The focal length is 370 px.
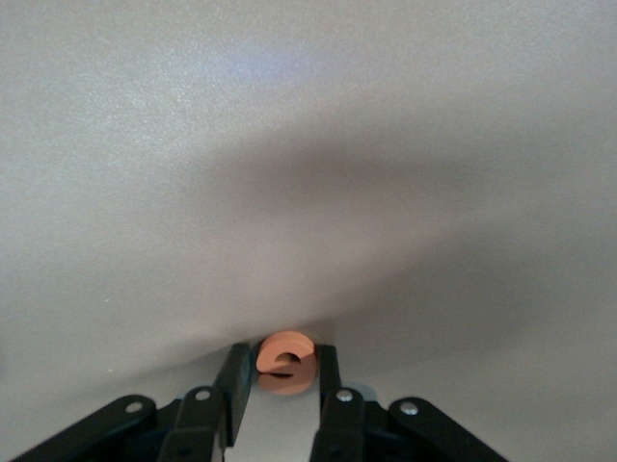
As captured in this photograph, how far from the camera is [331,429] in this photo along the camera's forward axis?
96 mm

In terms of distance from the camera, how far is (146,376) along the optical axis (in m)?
0.160

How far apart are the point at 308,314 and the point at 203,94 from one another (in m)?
0.095

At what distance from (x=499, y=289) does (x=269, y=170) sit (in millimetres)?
109

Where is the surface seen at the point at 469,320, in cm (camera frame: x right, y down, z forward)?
(6.8, 3.8, 16.1)

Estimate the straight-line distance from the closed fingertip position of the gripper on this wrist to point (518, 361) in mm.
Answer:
104

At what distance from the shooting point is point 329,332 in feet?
0.521

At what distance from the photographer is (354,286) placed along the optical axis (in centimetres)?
15.5

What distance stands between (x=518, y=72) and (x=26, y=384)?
9.31 inches

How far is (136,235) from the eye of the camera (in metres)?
0.146

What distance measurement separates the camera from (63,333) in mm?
154

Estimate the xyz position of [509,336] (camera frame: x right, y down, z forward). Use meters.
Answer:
(0.088, 0.046, 0.163)

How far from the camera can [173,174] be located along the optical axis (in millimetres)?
141

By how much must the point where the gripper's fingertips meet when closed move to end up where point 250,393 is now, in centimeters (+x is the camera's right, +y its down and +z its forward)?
(-1.6, 1.1, 0.0)

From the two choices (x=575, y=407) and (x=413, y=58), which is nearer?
(x=413, y=58)

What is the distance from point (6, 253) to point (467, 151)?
7.28 inches

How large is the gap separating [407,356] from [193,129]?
5.08 inches

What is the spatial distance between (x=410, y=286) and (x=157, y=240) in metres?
0.104

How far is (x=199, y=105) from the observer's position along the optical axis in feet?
0.446

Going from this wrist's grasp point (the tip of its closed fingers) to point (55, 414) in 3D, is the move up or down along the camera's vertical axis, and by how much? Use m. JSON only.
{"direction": "down", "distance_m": 0.020}

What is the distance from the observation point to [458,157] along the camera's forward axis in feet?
0.473

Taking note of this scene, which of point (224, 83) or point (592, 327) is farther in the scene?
point (592, 327)

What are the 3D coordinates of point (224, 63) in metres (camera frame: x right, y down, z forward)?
(-0.031, -0.061, 0.133)

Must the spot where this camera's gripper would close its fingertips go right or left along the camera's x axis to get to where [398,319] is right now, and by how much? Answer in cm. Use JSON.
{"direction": "right", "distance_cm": 4.8}

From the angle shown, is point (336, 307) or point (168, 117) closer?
point (168, 117)
